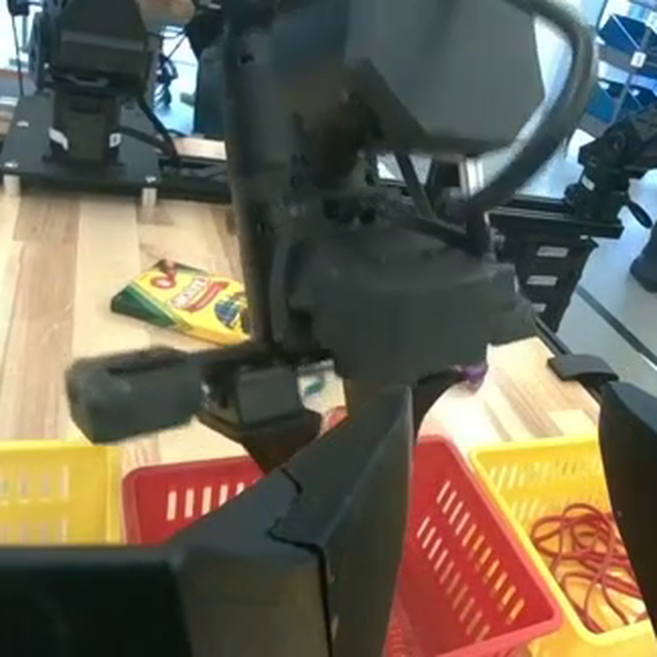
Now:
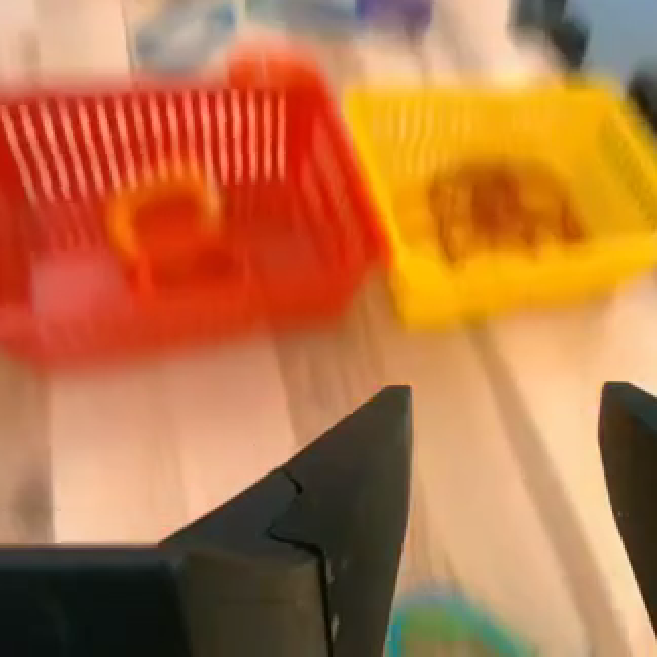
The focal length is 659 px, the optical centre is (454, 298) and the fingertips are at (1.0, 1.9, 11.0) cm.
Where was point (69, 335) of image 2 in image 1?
out of view
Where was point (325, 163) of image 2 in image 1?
[455, 517]
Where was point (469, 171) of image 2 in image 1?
[567, 514]
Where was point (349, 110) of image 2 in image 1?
[480, 469]
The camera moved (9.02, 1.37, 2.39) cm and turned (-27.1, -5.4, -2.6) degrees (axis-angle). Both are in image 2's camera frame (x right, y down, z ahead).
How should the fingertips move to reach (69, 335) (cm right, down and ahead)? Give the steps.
Same point in image 1: out of view, so can't triangulate
Depth ≈ 22.9 cm
Right of the camera = (x - centre x) × depth / focal length = (69 - 454) × 22.9 / 659 = -13.4 cm
Down from the camera = (y - centre y) × depth / focal length = (335 - 298) × 22.9 / 659 = 1.3 cm
From the fingertips = (right, down, depth) - fingertips = (-13.4, 1.3, 22.9) - (1.0, 1.9, 11.0) = (-14.4, -0.6, 11.9) cm
Between the fingers? no
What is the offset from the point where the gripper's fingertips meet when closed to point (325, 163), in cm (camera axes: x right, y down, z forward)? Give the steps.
Same point in image 1: (455, 517)
Lens distortion: small
Corrected for the turn = (455, 517) rotated by (27.1, 5.4, 2.6) degrees = (515, 198)
Disparity in x = 515 - 325 = 190 px
Pixels from centre = 515 - 454 = 61 px
Depth = (focal length × move right - pixels from centre × move ahead) / disparity = (659 × 9.02 - 61 × 2.39) / 190 = (5944.18 - 145.79) / 190 = 5798.39 / 190 = 30.5 cm
Right of the camera = (x - centre x) × depth / focal length = (325 - 454) × 30.5 / 659 = -6.0 cm
Down from the camera = (y - centre y) × depth / focal length = (163 - 298) × 30.5 / 659 = -6.2 cm
From the fingertips = (right, down, depth) - fingertips = (-6.0, -6.2, 30.5) - (1.0, 1.9, 11.0) = (-7.0, -8.1, 19.5) cm
Between the fingers? no
